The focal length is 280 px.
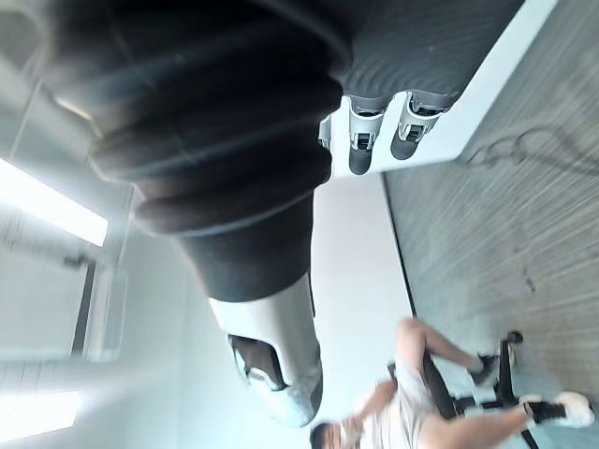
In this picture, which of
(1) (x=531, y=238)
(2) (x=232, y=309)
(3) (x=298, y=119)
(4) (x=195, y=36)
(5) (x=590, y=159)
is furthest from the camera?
(1) (x=531, y=238)

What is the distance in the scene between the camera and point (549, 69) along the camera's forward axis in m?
0.870

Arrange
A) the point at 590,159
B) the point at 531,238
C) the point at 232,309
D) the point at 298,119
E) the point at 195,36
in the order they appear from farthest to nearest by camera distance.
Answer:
the point at 531,238, the point at 590,159, the point at 232,309, the point at 298,119, the point at 195,36

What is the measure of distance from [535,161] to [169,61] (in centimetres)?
133.1

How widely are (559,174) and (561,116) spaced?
186 millimetres

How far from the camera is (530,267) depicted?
45.90 inches

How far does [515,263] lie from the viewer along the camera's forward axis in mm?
1238

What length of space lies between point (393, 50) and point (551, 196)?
127.2 cm

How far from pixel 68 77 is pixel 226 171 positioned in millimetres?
37

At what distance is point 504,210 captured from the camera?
1.216 metres

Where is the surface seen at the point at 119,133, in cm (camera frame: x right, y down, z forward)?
(-4.1, -2.5, 6.7)

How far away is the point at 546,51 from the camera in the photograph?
862mm

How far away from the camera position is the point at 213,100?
6.5 cm

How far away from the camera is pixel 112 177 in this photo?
7.7 centimetres

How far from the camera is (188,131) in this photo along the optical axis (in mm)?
65

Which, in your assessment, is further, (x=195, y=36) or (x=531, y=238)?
(x=531, y=238)

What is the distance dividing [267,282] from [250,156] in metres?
0.041

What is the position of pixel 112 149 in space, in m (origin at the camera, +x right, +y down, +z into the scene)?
(-0.043, -0.021, 0.068)

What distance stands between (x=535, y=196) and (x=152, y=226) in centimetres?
136.3

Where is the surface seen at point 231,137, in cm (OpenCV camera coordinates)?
(-1.5, -2.4, 6.8)

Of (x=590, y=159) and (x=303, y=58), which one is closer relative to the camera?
(x=303, y=58)

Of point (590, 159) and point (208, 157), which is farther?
point (590, 159)

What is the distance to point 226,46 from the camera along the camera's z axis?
0.057 m
